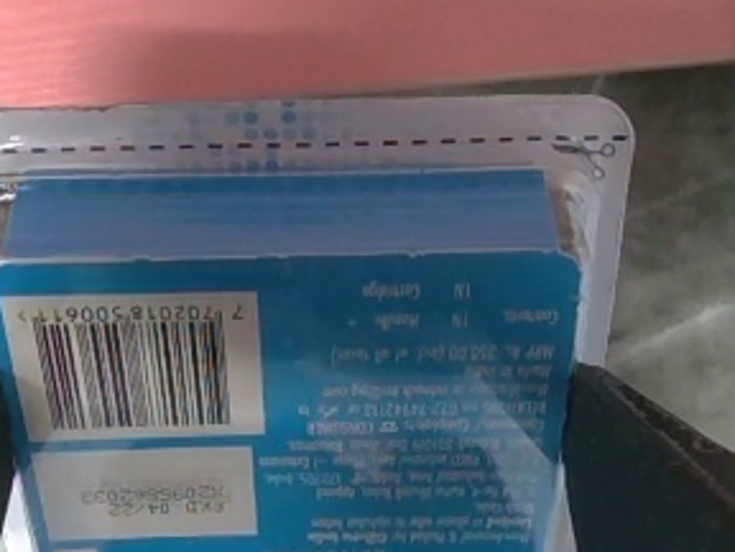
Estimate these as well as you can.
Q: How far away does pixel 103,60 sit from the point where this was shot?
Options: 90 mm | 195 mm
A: 195 mm
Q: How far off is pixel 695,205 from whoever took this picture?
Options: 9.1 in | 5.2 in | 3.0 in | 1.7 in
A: 9.1 in
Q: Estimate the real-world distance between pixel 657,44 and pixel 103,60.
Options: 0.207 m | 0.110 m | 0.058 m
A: 0.110 m
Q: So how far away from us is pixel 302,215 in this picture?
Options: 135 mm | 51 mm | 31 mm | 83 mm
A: 135 mm
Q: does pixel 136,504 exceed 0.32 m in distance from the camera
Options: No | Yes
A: No
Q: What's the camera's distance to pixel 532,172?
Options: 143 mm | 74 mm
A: 143 mm
